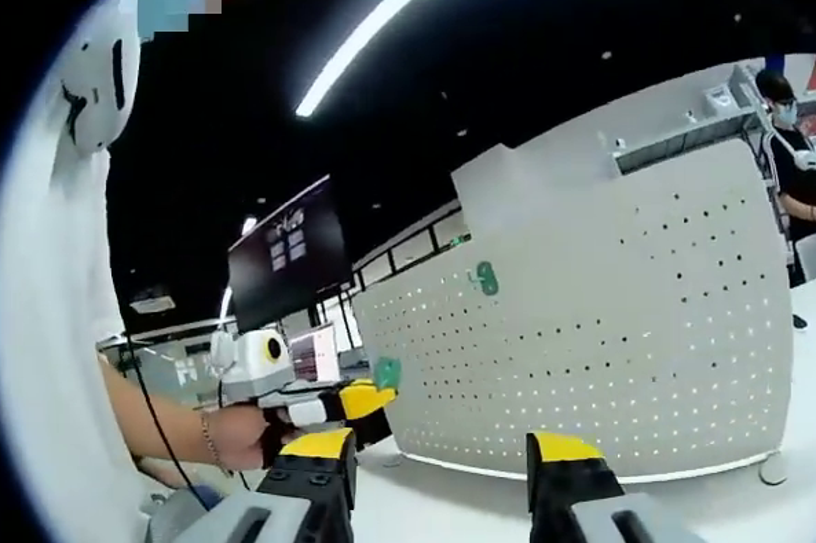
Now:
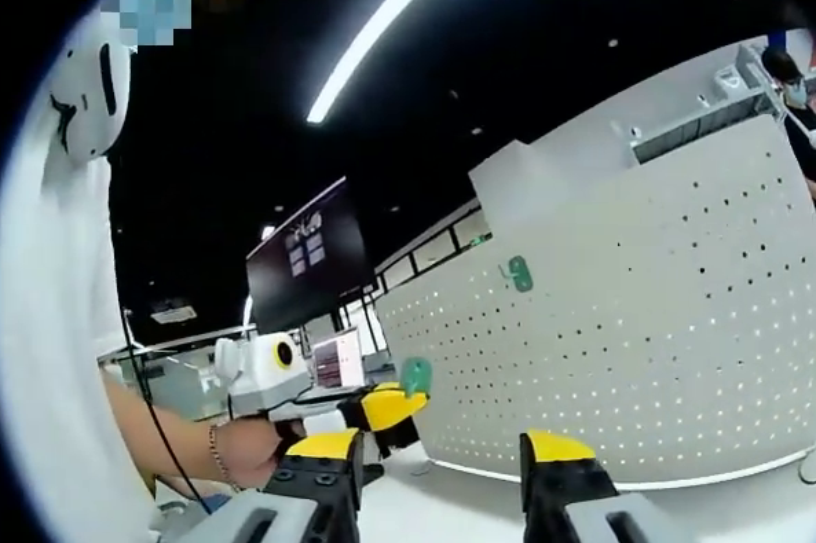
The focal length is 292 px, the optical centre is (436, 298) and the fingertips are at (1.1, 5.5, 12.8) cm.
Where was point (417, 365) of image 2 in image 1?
[388, 364]
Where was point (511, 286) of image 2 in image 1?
[478, 289]
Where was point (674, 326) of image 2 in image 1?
[649, 328]
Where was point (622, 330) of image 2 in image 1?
[593, 331]
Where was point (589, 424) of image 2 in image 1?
[551, 420]
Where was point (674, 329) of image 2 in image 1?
[649, 331]
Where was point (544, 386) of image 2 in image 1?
[508, 384]
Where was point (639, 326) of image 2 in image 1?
[611, 327]
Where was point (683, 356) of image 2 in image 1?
[648, 358]
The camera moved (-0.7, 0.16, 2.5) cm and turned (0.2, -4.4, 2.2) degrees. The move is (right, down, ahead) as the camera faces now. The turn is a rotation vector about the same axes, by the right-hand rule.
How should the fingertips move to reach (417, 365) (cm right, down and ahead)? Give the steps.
Same point in image 1: (388, 364)
Lens distortion: small
Without the rotation = (388, 364) rotated by (-0.2, 4.4, -2.2) degrees = (413, 366)
Parallax in x = 413 − 417 = -4 px, too small to triangulate
Depth by eye ≈ 22.5 cm
Right of the camera ≈ -1.4 cm
Down from the camera ≈ 5.3 cm
Offset = (right, down, depth) − fingertips = (-1.4, 5.3, 22.5) − (1.1, 5.5, 12.8) = (-2.5, -0.2, 9.7) cm
Would closing now pinch that exact spot? no
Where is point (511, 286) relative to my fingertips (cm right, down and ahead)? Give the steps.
Same point in image 1: (478, 289)
Lens distortion: small
Without the rotation = (478, 289) rotated by (-0.2, 4.4, -2.2) degrees = (501, 288)
Parallax in x = 501 − 511 = -10 px
Pixels from centre = 501 − 436 = 65 px
Depth = (focal length × move right − pixels from centre × move ahead) / parallax = (292 × (-0.7) − 65 × 2.5) / (-10) = (-204.4 − 162.5) / (-10) = -366.9 / (-10) = 36.7 cm
Right of the camera ≈ 9.6 cm
Down from the camera ≈ -1.5 cm
Offset = (right, down, depth) − fingertips = (9.6, -1.5, 36.7) − (1.1, 5.5, 12.8) = (8.5, -7.0, 23.9) cm
Would closing now pinch that exact spot? no
